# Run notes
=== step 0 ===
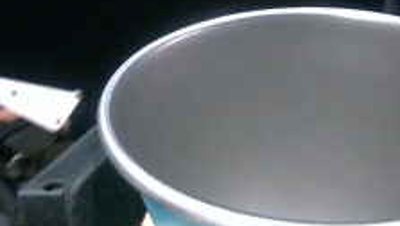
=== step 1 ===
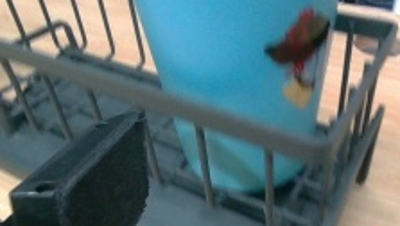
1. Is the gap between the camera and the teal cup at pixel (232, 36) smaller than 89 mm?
nope
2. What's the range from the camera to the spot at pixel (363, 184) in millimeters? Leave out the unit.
216
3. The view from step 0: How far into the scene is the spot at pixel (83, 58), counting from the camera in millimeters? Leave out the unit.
1091
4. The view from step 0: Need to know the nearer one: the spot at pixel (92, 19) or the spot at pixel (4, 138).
spot at pixel (4, 138)
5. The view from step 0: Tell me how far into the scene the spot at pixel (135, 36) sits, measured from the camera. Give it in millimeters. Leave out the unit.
1121
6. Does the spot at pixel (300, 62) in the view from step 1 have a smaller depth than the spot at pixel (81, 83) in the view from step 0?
yep
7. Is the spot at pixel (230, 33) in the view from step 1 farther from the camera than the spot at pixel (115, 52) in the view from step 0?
nope
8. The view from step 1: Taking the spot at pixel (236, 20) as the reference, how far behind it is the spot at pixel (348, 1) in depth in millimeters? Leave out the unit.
1482
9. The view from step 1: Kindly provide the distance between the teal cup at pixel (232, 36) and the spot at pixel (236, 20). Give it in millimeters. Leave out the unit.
5
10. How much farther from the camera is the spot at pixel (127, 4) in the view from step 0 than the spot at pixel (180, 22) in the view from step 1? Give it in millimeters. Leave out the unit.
960
